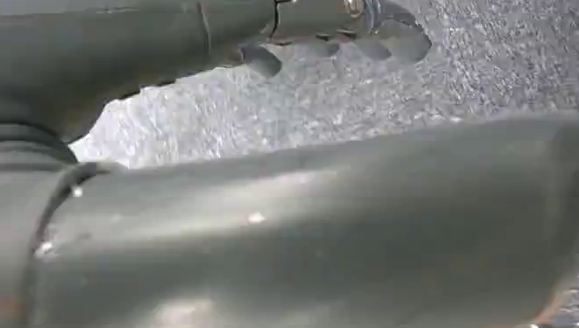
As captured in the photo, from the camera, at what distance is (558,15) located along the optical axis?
17.40 inches

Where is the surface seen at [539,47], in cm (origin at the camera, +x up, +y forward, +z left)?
(14.6, 44.8, -31.1)

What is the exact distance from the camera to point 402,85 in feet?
1.782

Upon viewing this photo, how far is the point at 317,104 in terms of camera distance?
2.029 feet

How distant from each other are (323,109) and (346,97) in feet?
0.139

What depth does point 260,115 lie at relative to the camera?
67.7 cm

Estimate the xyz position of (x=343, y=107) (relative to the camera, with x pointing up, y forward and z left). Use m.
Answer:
(0.088, 0.591, -0.085)

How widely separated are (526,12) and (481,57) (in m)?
0.075

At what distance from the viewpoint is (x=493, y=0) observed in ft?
1.605

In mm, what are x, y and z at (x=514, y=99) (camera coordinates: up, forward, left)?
(81, 453, -282)

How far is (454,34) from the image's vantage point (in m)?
0.512

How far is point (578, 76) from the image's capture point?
1.371ft

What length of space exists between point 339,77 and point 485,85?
0.724 feet

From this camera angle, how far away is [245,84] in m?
0.711

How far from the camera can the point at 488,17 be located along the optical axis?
1.605 ft
